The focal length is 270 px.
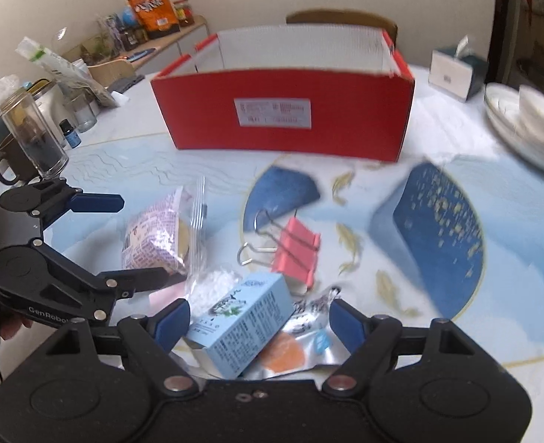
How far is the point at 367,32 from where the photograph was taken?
1.107 ft

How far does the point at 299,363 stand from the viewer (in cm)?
16.8

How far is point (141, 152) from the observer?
0.37 meters

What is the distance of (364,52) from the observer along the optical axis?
36.6 centimetres

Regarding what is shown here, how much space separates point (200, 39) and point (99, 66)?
0.53 m

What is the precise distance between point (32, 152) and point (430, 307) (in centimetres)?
59.5

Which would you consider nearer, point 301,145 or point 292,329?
point 292,329

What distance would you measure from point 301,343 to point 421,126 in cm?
33.0

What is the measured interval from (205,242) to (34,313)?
167 mm

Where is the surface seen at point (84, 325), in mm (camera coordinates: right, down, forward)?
(-62, 33, 71)

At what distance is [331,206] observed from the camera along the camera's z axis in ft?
0.86

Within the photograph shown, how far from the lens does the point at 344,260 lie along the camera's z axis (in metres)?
0.23

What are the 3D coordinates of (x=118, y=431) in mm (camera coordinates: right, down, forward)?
(-28, 38, 34)

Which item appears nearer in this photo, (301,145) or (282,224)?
(282,224)

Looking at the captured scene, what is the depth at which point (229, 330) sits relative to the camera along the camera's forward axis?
129 millimetres

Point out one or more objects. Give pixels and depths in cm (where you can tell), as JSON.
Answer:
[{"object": "mug", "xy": [10, 163]}, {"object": "small carton", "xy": [244, 326], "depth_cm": 13.7}, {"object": "chair", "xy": [341, 19], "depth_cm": 87.8}, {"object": "tissue box", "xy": [453, 73], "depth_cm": 36.9}, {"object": "binder clip", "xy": [297, 244], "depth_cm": 21.7}, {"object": "foil pouch", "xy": [297, 349], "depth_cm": 17.1}]

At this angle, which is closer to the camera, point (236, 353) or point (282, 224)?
point (236, 353)

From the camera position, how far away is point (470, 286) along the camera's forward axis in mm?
193
